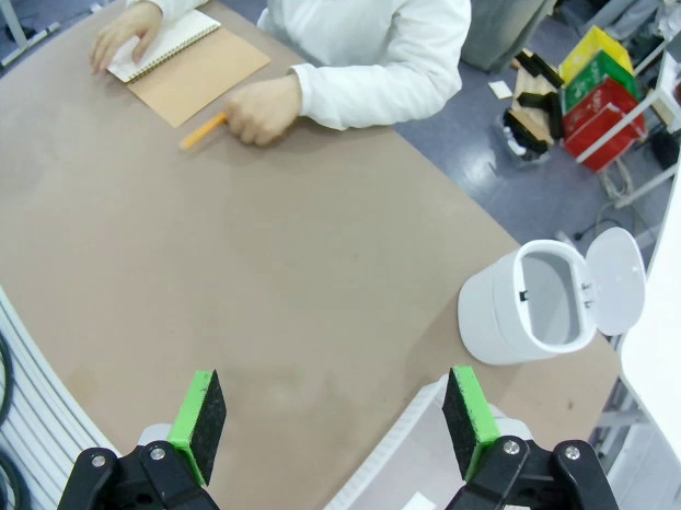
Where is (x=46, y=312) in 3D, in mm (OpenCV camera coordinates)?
(-382, 71, 414)

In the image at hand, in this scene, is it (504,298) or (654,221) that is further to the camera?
(654,221)

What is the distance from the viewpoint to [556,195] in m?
1.80

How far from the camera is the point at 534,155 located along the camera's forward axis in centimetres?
173.4

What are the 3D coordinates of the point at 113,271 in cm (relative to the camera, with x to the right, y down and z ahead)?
(-28.9, 2.0, 45.1)

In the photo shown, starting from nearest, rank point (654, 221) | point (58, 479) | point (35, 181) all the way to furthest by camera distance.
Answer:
1. point (58, 479)
2. point (35, 181)
3. point (654, 221)

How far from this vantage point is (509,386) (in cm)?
49.9

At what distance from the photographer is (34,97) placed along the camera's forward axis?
0.51 metres

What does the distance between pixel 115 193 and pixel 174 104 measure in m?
0.17

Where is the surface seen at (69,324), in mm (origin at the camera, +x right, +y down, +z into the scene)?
(-342, 85, 417)

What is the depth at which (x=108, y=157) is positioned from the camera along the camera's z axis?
1.643 feet

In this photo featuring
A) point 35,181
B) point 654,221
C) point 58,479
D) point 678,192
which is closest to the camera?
point 58,479

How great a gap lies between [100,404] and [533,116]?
224.6 cm

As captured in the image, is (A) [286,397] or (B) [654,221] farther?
(B) [654,221]

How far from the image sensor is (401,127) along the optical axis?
1732 millimetres

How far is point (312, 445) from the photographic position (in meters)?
0.43

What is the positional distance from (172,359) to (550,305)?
49.3 cm

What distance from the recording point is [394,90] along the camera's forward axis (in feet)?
1.78

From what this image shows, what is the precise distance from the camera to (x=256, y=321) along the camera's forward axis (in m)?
0.47

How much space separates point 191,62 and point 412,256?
476 millimetres

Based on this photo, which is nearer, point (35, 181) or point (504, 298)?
point (504, 298)

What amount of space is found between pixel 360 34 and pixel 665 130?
2840 millimetres

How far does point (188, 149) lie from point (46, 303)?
29.2 cm
